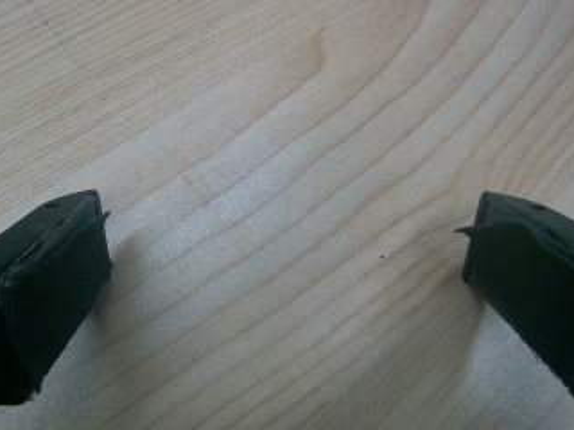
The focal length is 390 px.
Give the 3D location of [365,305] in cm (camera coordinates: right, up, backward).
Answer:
(1.8, -2.2, -9.5)

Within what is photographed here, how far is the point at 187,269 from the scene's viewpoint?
0.095 metres

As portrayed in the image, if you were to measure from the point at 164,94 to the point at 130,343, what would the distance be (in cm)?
7.2

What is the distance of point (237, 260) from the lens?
0.097 meters

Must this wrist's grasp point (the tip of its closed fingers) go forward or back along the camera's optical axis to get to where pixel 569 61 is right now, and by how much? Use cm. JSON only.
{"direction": "forward", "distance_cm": 2.0}

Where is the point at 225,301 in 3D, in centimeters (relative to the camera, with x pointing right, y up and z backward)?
(-1.5, -2.1, -9.3)

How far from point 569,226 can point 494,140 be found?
0.168 feet

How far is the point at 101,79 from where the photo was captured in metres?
0.116

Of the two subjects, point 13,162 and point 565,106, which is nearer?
point 13,162

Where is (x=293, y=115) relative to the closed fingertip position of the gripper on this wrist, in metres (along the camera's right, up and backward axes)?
(0.001, 0.031, -0.004)

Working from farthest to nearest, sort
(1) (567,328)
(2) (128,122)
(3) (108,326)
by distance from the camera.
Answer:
(2) (128,122), (3) (108,326), (1) (567,328)

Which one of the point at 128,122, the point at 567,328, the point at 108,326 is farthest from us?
the point at 128,122

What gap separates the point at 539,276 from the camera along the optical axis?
7.2 centimetres

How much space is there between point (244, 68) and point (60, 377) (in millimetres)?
98

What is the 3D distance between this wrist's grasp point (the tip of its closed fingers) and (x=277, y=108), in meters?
0.034

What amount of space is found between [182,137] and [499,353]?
98mm

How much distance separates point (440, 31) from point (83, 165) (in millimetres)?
121

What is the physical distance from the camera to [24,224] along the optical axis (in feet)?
0.220

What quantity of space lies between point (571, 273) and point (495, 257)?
0.056 ft

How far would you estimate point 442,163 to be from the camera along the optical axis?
0.113 metres

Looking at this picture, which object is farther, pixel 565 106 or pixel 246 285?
pixel 565 106

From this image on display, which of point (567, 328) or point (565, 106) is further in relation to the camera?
point (565, 106)

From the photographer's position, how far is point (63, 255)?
6.6 centimetres

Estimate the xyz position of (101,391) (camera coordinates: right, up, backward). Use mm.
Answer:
(-41, -39, -83)

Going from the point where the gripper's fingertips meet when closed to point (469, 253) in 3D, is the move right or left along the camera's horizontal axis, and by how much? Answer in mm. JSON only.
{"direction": "right", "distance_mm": 41}

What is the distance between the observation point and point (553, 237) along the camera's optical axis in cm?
7.1

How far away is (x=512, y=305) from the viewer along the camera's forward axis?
79mm
